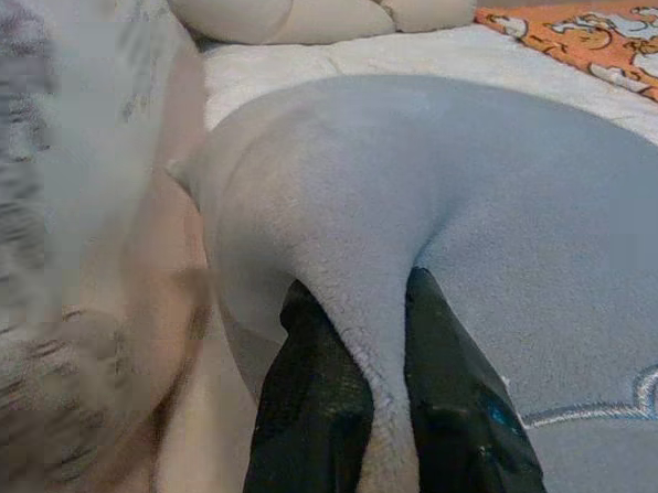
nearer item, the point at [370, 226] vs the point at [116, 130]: point at [370, 226]
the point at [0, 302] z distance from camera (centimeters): 17.3
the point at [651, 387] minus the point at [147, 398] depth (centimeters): -17.1
